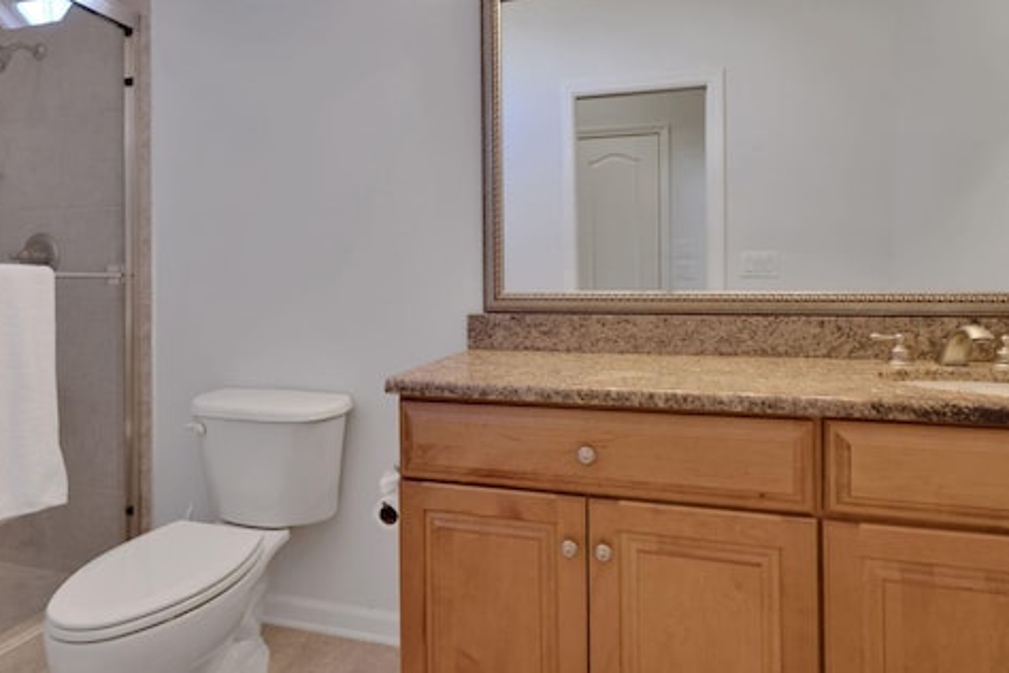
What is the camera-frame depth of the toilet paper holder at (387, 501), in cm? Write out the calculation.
Edges: (390, 468), (389, 527)
Physical size across the view ≈ 11.8 cm
Size in pixels = sqrt((390 - 389)^2 + (527 - 468)^2) = 59 px
Focal length ≈ 610 px
Depth = focal length * physical size / size in pixels = 610 * 11.8 / 59 = 122.0 cm
